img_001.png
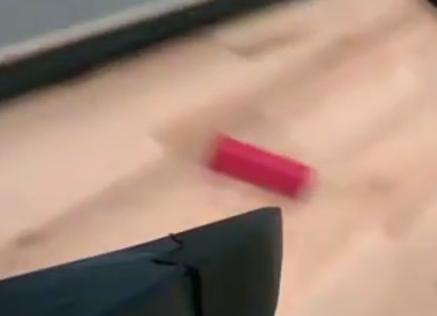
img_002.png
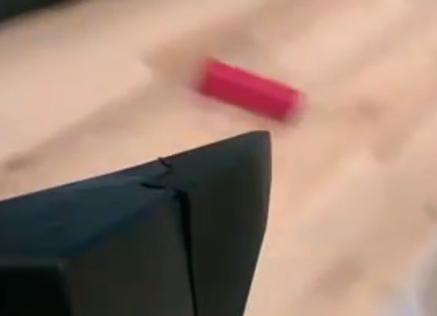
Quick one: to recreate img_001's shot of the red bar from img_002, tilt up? Yes
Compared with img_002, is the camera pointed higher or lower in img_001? Higher
